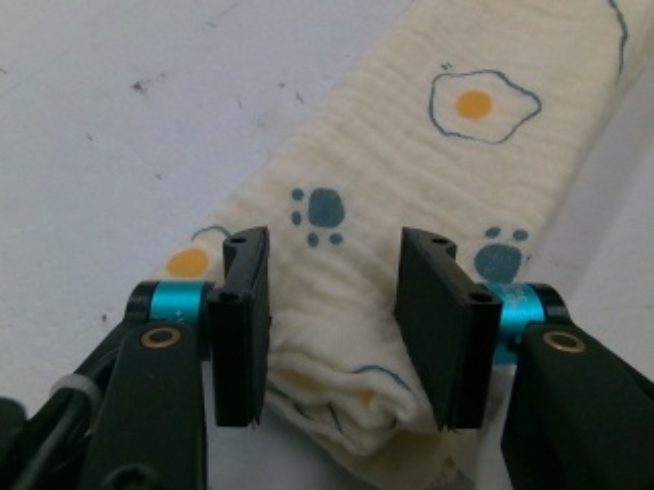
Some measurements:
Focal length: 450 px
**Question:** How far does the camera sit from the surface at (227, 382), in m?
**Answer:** The camera is 0.072 meters from the surface at (227, 382).

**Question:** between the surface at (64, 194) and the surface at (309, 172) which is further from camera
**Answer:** The surface at (64, 194), it's more distant.

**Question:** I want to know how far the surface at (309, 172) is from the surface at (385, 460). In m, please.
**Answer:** About 0.067 meters, straight-line.

